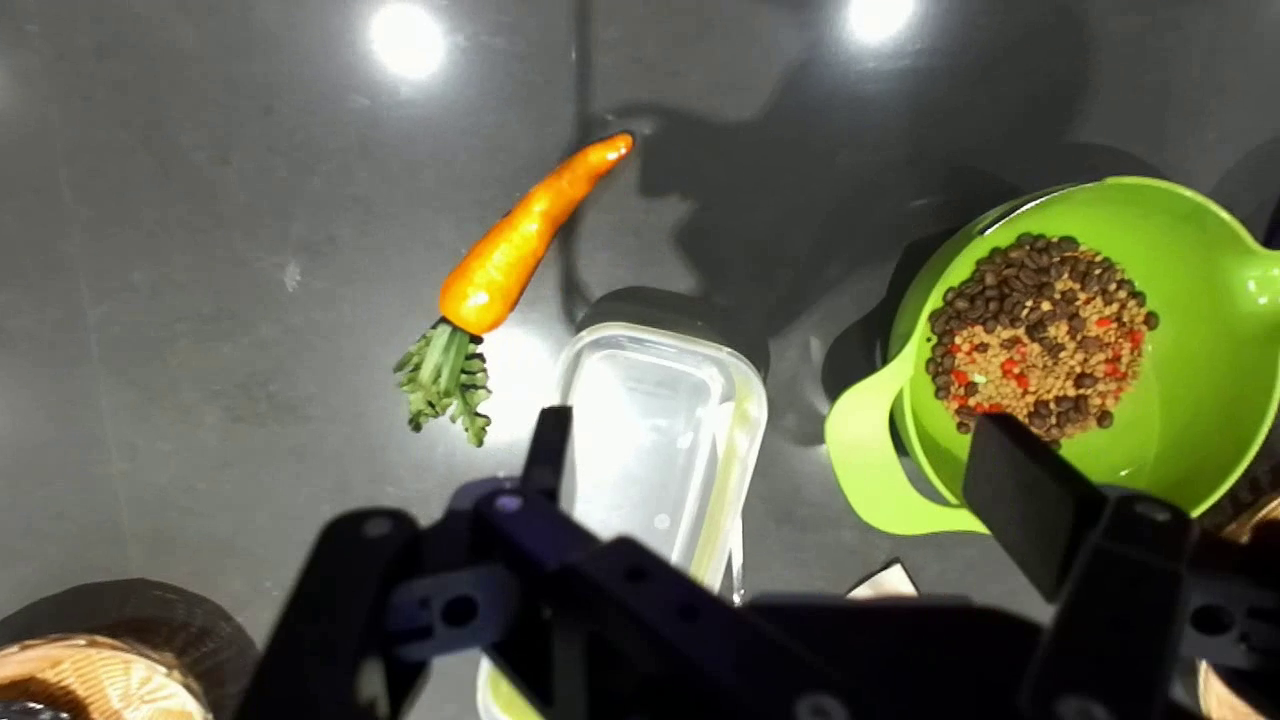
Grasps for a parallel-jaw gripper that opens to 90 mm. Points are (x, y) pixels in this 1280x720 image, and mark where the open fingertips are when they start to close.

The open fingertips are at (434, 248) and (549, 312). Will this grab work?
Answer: Yes

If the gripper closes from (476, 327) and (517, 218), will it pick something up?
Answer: No

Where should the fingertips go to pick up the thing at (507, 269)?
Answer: [[445, 252], [540, 302]]

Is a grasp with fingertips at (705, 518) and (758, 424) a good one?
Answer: No

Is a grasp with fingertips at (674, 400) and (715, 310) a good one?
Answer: Yes

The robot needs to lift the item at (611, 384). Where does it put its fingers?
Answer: [[667, 437], [744, 334]]

